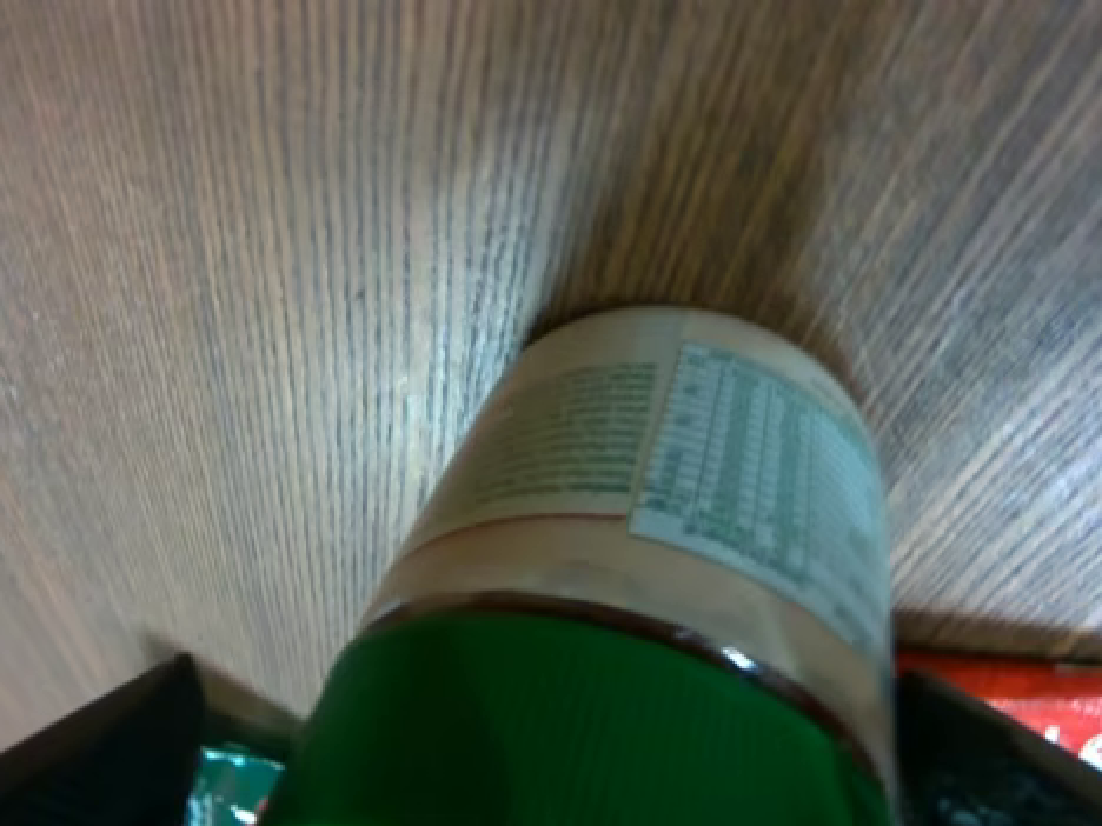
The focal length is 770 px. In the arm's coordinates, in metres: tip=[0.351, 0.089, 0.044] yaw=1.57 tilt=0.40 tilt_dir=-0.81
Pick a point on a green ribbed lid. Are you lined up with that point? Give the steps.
Green ribbed lid: at (512, 728)
Where the gripper would land: (636, 426)
Offset right in the image ≈ 0.003 m
Offset up in the image ≈ 0.027 m (as if seen from straight overhead; perspective puts the point's pixel below the landing spot)
Image right, in the arm's axes = (cos(yaw), sin(yaw)) = (cos(1.57), sin(1.57)) = (0.001, 1.000)
Image up, in the arm's axes = (-sin(yaw), cos(yaw)) = (-1.000, 0.001)
Move = offset right * image right + offset up * image up = 0.003 * (0.001, 1.000) + 0.027 * (-1.000, 0.001) = (-0.027, 0.003) m
Target = tip + move = (0.351, 0.089) + (-0.027, 0.003) = (0.324, 0.092) m
Length of the move = sqrt((-0.027)^2 + 0.003^2) = 0.027 m
Lined up (within 0.02 m)? 0.027 >= 0.02, so no
